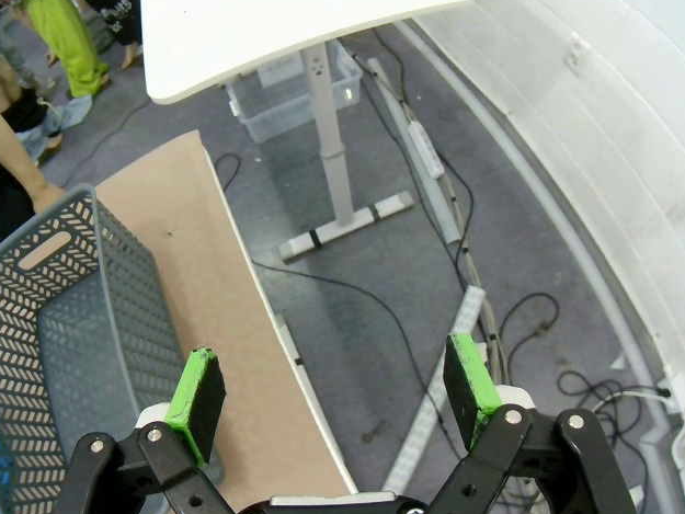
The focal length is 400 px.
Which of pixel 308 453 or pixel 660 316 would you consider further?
pixel 660 316

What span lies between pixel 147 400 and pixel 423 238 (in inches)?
47.42

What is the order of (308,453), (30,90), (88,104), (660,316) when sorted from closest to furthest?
(308,453), (660,316), (30,90), (88,104)

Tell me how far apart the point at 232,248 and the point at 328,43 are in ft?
5.047

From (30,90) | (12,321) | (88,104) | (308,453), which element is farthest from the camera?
(88,104)

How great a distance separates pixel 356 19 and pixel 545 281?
1.087 metres

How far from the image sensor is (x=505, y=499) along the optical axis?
0.996 meters

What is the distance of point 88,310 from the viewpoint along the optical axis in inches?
15.86

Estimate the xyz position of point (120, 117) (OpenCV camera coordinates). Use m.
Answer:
(-1.179, -0.748, 1.799)

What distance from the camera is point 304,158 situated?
155.0 cm

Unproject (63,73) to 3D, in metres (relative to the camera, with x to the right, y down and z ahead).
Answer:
(-1.957, -1.304, 2.088)

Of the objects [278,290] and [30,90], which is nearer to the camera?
[278,290]

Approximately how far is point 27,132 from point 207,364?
229.9 centimetres

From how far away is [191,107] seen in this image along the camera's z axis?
5.723ft

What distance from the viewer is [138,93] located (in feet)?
6.095

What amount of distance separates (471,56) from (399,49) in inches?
17.17

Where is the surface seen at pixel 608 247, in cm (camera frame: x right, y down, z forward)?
(92.4, -4.1, 116.8)

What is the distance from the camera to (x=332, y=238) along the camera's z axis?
4.549 feet

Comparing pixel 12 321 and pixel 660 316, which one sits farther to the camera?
pixel 660 316

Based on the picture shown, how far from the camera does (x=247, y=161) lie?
157.5cm

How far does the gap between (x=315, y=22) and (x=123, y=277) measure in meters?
0.497

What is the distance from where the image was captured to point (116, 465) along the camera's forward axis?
80mm

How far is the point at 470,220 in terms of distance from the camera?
54.45 inches
